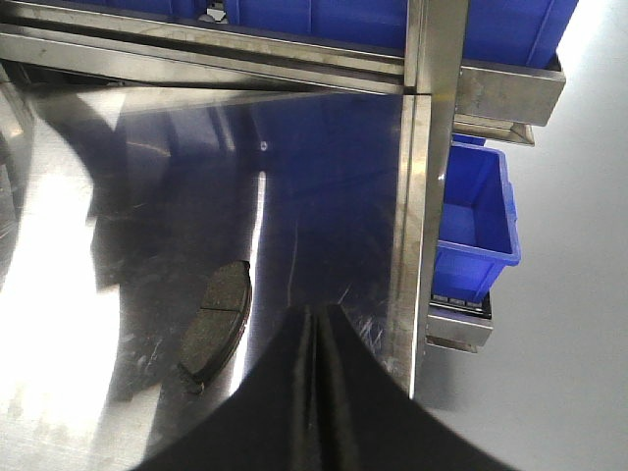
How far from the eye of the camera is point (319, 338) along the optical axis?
0.331 feet

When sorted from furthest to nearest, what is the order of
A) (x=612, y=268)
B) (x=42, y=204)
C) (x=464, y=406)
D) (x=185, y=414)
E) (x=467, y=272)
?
(x=612, y=268), (x=464, y=406), (x=467, y=272), (x=42, y=204), (x=185, y=414)

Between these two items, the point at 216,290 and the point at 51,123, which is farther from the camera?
the point at 51,123

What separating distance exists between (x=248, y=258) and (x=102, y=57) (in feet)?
1.354

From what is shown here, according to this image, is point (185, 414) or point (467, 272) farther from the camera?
point (467, 272)

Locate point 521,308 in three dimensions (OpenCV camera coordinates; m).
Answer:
(0.544, 0.232, 1.266)

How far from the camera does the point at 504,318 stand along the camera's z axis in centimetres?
125.1

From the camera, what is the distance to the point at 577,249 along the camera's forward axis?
1382mm

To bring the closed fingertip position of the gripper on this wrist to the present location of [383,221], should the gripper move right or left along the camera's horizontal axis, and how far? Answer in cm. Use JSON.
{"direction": "right", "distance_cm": 6.5}

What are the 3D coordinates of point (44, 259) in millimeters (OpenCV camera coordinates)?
(-240, 36, 439)

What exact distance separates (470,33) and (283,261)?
419 mm

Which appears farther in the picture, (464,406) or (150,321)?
(464,406)

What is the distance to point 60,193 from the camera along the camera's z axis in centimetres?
50.8

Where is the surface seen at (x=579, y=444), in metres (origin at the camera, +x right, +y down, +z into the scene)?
(0.563, 0.474, 1.027)

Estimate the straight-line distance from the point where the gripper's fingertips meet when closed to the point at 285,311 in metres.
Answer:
0.262

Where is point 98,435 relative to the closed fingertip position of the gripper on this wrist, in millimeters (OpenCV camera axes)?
(-139, 111, 198)

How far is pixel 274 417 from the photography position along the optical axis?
71 mm

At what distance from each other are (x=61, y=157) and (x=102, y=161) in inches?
2.07

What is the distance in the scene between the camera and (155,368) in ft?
1.149

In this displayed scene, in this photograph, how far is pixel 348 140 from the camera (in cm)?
54.0

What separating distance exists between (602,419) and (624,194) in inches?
30.33

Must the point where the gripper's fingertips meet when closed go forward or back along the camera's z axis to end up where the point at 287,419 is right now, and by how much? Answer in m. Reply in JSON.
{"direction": "back", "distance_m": 0.050}

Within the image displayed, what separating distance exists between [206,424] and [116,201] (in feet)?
1.520

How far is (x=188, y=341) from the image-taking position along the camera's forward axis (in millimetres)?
349

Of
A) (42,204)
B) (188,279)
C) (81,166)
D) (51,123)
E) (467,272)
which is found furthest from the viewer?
(467,272)

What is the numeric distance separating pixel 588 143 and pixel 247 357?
5.681 ft

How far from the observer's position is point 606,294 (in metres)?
1.271
